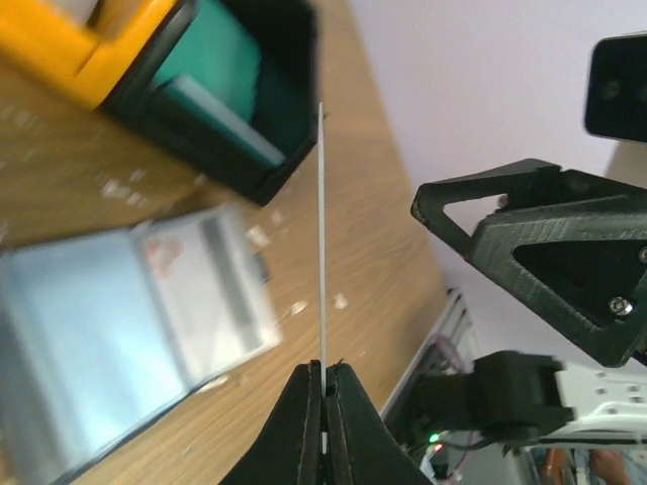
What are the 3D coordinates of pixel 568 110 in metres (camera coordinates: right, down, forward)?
(0.359, -0.199, 0.572)

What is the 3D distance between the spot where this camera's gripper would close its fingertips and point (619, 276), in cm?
12.2

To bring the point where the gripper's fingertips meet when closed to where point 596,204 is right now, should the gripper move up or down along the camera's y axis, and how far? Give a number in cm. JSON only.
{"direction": "up", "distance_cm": 4.9}

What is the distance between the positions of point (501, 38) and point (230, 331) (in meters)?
0.599

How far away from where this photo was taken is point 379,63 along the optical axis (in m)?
0.684

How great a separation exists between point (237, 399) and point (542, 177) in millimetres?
221

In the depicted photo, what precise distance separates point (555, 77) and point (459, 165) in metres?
0.179

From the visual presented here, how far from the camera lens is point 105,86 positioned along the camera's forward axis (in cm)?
19.5

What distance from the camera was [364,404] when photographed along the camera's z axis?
0.070m

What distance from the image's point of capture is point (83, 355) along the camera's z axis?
0.177 m

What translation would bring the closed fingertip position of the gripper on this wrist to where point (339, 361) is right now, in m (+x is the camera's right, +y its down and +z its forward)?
(0.015, 0.071, 0.270)

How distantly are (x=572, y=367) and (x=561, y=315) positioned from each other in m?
0.311

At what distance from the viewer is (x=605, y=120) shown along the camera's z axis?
17.6 centimetres

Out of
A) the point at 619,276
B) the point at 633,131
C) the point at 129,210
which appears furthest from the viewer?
the point at 129,210

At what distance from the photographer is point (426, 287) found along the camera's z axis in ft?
1.984

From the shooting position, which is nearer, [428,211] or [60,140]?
[428,211]

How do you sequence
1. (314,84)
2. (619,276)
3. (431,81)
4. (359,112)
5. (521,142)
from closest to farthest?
1. (619,276)
2. (314,84)
3. (359,112)
4. (521,142)
5. (431,81)

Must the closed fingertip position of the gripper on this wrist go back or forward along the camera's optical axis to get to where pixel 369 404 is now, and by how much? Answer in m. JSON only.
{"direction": "back", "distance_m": 0.025}

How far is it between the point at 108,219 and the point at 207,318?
0.258 feet

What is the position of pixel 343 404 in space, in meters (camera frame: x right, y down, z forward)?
(0.004, 0.028, 0.071)

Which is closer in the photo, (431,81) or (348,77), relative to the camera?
(348,77)

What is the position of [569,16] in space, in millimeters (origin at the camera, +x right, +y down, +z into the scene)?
(345, -321, 547)

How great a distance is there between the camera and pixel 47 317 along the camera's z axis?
0.170 meters

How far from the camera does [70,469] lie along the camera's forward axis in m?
0.162

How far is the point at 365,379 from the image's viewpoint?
0.396 metres

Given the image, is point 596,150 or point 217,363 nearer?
point 217,363

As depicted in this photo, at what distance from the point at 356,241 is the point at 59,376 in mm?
330
